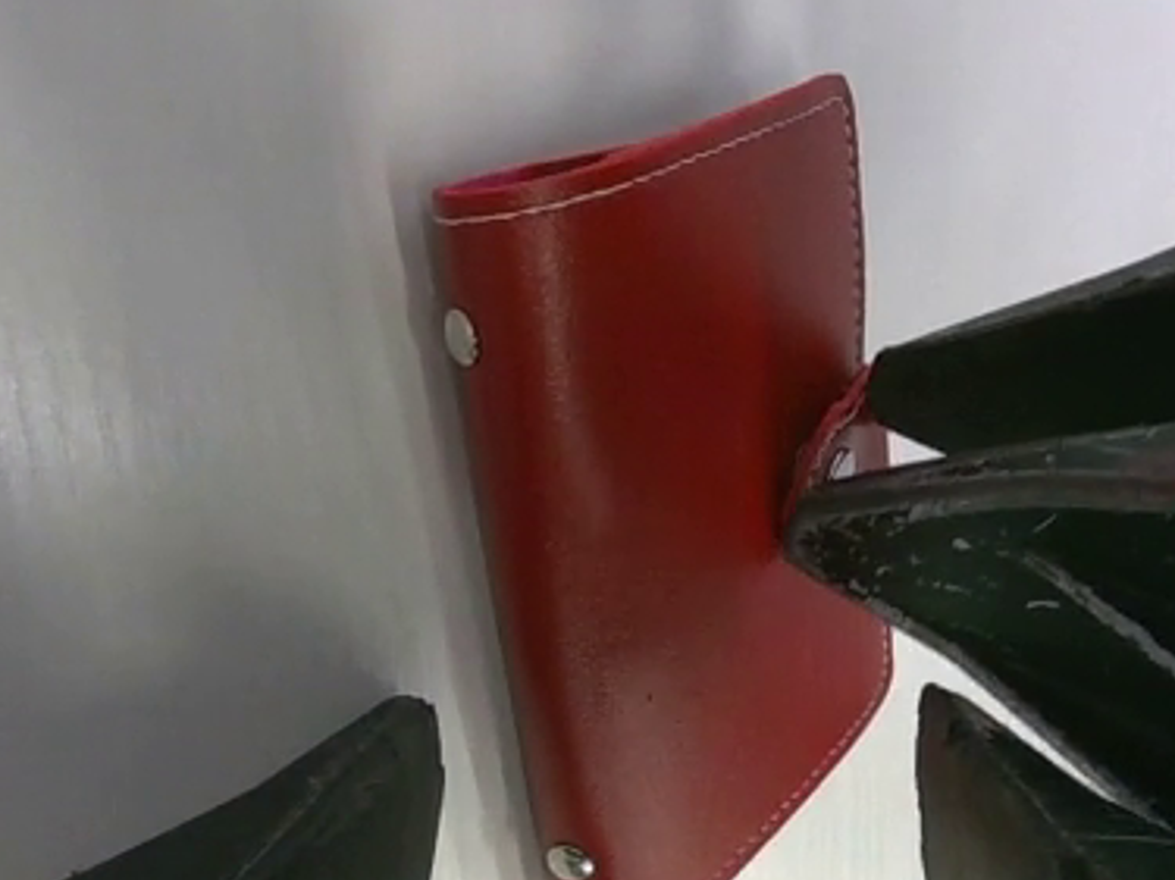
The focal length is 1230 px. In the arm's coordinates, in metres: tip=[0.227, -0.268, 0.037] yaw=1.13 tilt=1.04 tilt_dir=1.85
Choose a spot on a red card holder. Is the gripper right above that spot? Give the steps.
Red card holder: pixel (656, 295)
Where the gripper would land: (595, 701)
Gap right in the picture ≈ 0.007 m
Gap up in the picture ≈ 0.051 m
Picture right, in the arm's axes = (cos(yaw), sin(yaw)) = (cos(1.13), sin(1.13)) = (0.427, 0.904)
Picture up, in the arm's axes = (-sin(yaw), cos(yaw)) = (-0.904, 0.427)
Move = gap right · picture right + gap up · picture up = 0.007 · (0.427, 0.904) + 0.051 · (-0.904, 0.427) = (-0.043, 0.028) m
Goal = tip + move = (0.227, -0.268) + (-0.043, 0.028) = (0.184, -0.240) m
Length of the move = √((-0.043)² + 0.028²) = 0.051 m
Lined up (within 0.02 m)? 0.051 ≥ 0.02, so no
